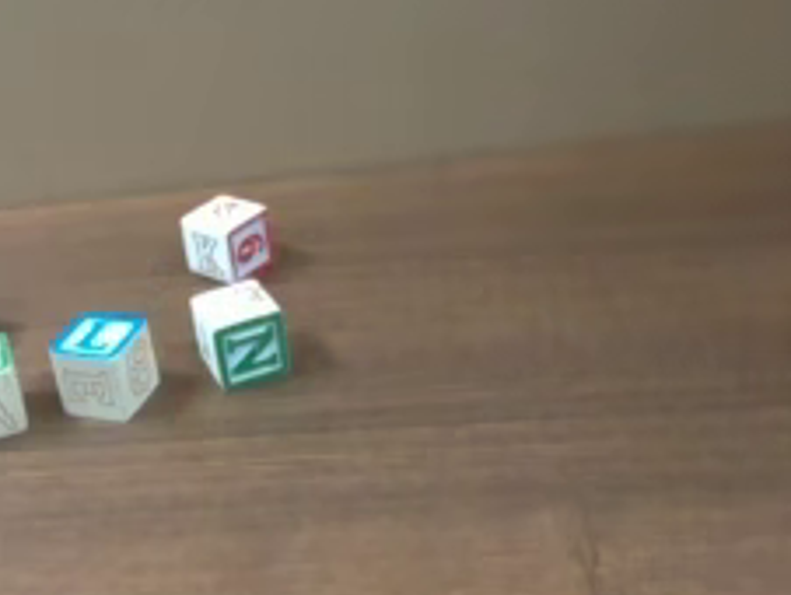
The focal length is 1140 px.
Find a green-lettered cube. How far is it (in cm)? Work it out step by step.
Position in the image: (239, 316)
Endpoints: (230, 289), (254, 384)
Apparent size = √((254 − 230)² + (384 − 289)²) = 98 px
True size ≈ 3.9 cm
Distance from the camera = focal length × true size ÷ apparent size = 1140 × 3.9 ÷ 98 = 45.4 cm
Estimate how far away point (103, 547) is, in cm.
38.1
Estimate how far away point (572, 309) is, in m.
0.471
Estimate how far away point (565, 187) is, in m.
0.572
